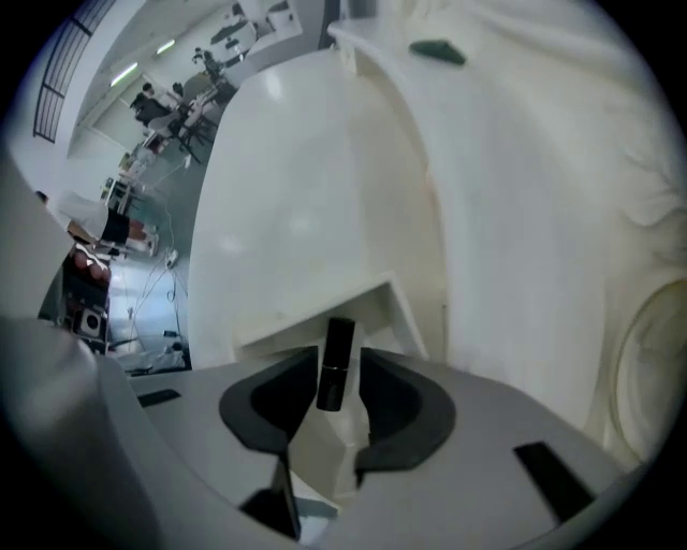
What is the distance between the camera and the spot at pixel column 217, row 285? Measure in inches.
6.7 in
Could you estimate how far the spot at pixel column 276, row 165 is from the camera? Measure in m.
0.186 m
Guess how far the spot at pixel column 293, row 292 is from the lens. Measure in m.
0.155 m
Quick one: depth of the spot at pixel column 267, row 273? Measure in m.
0.162 m
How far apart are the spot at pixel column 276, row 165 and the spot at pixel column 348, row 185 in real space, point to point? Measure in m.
0.107 m
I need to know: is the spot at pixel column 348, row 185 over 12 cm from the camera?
Yes
